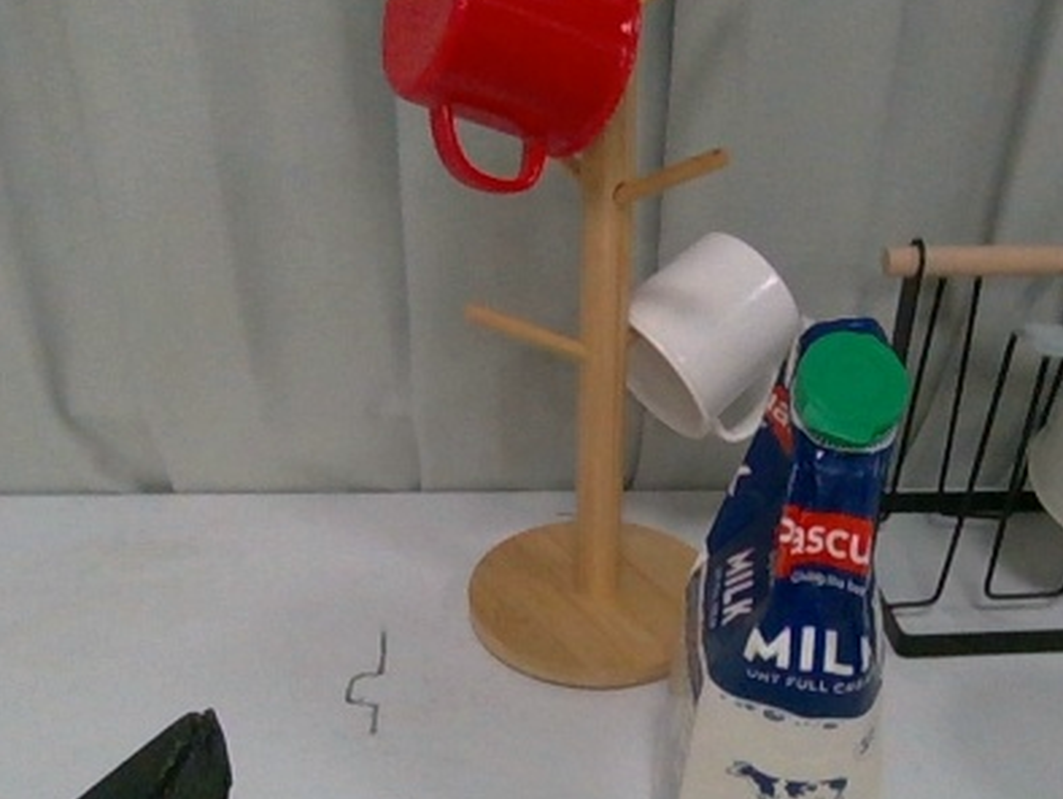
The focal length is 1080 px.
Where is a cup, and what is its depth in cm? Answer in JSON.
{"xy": [511, 22], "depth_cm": 35.5}
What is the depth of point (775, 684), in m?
0.313
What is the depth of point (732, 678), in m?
0.321
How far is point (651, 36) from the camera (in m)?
0.473
